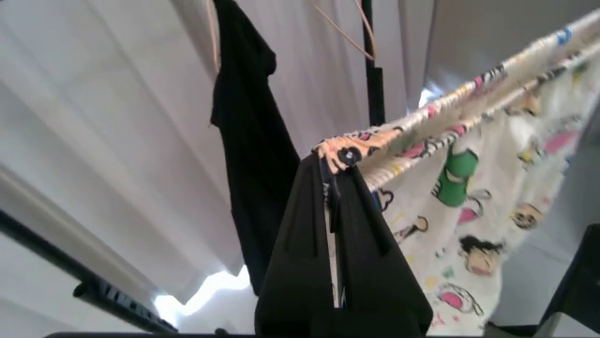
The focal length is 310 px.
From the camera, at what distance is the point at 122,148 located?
2.509ft

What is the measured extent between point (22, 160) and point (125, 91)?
26.9cm

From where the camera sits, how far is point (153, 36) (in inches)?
27.10

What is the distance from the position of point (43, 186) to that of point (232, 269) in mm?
679

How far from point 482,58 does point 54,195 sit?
1.763m

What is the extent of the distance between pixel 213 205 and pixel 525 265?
1.076m

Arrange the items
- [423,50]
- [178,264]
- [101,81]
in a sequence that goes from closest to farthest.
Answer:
[101,81], [178,264], [423,50]

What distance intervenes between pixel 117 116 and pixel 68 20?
212 mm

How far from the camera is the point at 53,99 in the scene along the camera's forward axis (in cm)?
64.7

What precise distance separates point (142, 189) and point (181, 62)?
1.194ft

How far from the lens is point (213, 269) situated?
1.137 metres

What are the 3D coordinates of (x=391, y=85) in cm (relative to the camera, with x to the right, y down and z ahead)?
(40.4, -35.6, 130.2)

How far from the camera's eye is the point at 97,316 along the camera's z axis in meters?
0.951

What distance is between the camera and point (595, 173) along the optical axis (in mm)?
1214

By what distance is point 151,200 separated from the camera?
0.877 metres

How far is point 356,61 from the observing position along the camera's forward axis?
1125mm

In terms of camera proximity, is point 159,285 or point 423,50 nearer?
point 159,285

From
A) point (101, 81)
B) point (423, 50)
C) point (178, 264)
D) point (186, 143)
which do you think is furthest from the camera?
point (423, 50)

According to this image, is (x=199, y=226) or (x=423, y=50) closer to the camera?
(x=199, y=226)

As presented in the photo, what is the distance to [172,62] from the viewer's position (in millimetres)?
736

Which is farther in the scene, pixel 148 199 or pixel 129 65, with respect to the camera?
pixel 148 199

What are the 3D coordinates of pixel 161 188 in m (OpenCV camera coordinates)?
(-0.387, 0.055, 0.873)

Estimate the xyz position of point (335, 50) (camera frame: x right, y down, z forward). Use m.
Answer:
(0.132, -0.408, 1.045)
